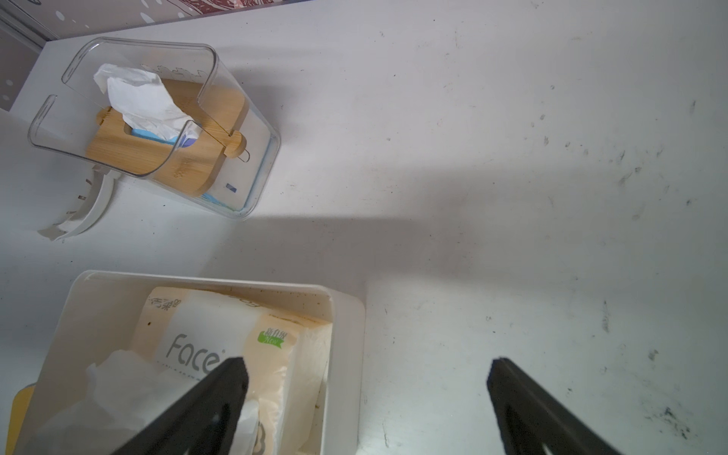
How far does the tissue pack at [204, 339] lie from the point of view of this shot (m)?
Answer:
0.180 meters
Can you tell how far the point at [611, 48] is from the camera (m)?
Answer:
0.257 meters
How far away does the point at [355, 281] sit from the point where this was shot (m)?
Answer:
0.244 meters
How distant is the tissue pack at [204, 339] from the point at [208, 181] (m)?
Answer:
0.124 meters
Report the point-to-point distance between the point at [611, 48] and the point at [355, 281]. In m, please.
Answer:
0.336 meters
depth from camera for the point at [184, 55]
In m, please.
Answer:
0.231 meters
